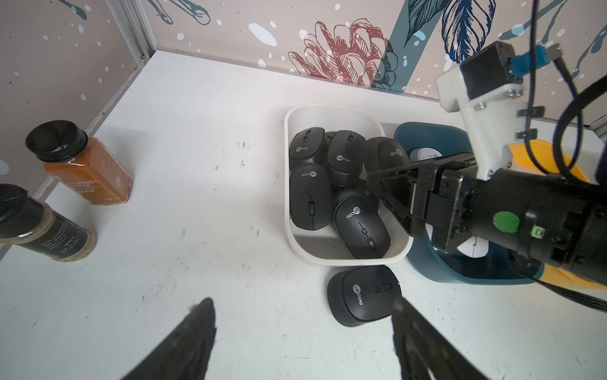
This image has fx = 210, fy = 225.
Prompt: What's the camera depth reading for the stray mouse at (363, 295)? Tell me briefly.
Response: Maybe 252 millimetres.

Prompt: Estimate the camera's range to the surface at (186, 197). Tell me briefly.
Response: Roughly 315 millimetres from the viewpoint.

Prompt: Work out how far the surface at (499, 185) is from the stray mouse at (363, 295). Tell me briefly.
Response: Roughly 171 millimetres.

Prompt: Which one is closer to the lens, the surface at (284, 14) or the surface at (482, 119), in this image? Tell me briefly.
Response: The nearer one is the surface at (482, 119).

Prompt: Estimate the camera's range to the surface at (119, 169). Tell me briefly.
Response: The depth is 284 millimetres.

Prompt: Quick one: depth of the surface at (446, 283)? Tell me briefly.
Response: It's 306 millimetres away.

